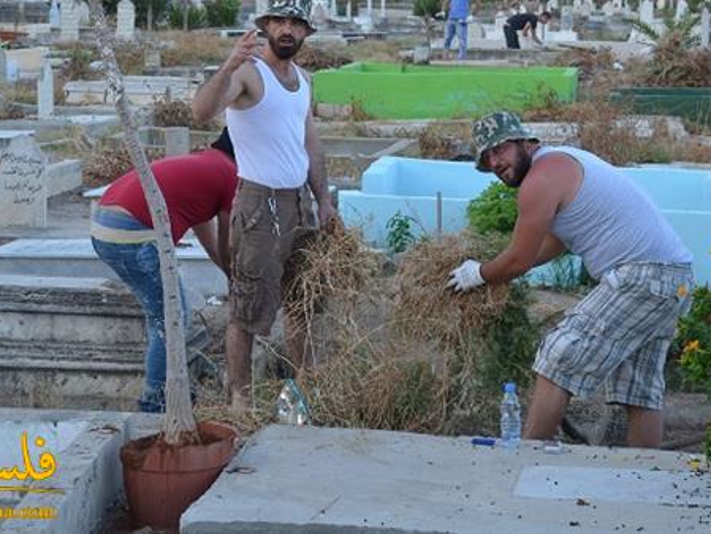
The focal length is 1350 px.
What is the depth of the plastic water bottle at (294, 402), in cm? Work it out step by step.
Endpoints: (292, 379), (292, 424)
Physical size ≈ 16.7 cm
Size in the image = 424 − 379 = 45 px
Depth = focal length × physical size / size in the image = 1350 × 16.7 / 45 = 501.0 cm
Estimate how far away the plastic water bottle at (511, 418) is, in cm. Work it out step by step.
Endpoints: (510, 381), (510, 446)
Physical size ≈ 22.4 cm
Size in the image = 446 − 381 = 65 px
Depth = focal length × physical size / size in the image = 1350 × 22.4 / 65 = 465.2 cm
